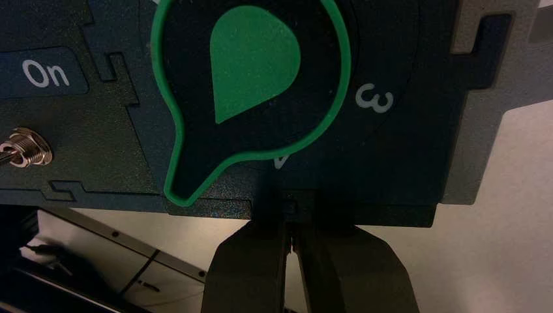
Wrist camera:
(1) Which is further off, the point at [219, 231] or the point at [533, 219]?
Solution: the point at [219, 231]
(2) Looking at this photo, what's the depth of the point at [166, 299]?
Solution: approximately 50.9 cm
(3) Find the distance between the point at [509, 287] and the camera.
Solution: approximately 20.6 cm
(4) Looking at this photo, would you say the point at [443, 217] is nearer to the camera than the point at [105, 251]? Return a boolean.
Solution: true
(5) The point at [475, 216] — depth?
Solution: approximately 18.3 cm
